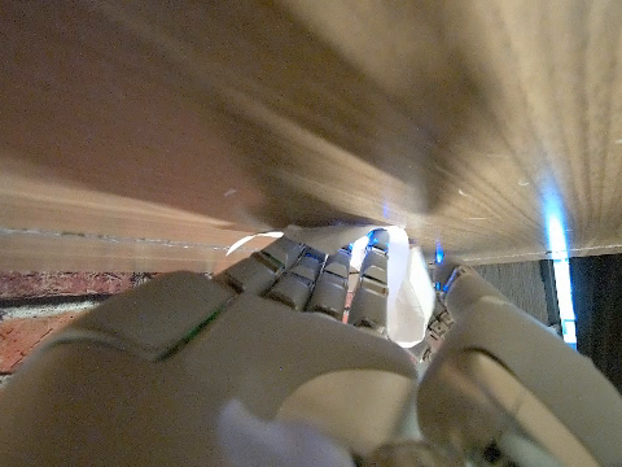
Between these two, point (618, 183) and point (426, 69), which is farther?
point (618, 183)

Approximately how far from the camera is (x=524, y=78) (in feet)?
0.20

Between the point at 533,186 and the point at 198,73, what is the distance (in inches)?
6.04

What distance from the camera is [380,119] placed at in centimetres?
7.7

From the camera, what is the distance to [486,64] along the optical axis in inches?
2.27

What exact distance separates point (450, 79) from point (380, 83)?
1.6 centimetres

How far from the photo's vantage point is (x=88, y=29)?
5.4cm

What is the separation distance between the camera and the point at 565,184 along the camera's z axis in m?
0.13

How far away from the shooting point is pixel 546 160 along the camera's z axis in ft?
0.34

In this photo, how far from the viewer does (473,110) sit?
0.240 ft

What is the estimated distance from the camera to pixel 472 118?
0.08 m

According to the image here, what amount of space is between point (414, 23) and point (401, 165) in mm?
58

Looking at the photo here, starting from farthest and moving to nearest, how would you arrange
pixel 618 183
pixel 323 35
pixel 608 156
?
pixel 618 183, pixel 608 156, pixel 323 35

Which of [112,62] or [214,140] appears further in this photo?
[214,140]

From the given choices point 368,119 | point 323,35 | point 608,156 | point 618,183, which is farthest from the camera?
point 618,183

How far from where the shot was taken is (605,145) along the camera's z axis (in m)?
0.09

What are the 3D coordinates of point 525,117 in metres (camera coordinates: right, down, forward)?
(0.062, -0.031, 0.076)

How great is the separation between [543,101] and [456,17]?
0.140 ft

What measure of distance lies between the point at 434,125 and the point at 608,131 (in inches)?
2.50

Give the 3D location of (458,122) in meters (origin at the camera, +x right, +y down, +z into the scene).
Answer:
(0.042, -0.029, 0.078)

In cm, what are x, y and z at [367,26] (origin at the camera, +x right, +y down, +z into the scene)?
(1.0, -3.3, 5.1)

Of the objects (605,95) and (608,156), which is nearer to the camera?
(605,95)

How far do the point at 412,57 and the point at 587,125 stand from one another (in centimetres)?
7.1
